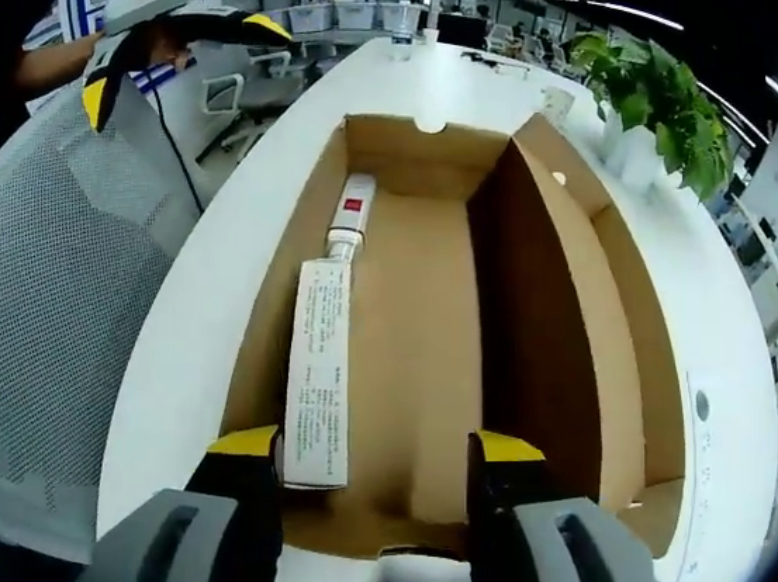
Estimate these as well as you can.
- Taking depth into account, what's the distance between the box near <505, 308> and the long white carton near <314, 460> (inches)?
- Around 6.5 inches, point to point.
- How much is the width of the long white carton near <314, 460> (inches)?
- About 1.0 inches across.
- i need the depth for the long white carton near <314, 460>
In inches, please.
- It's 4.2 inches away.
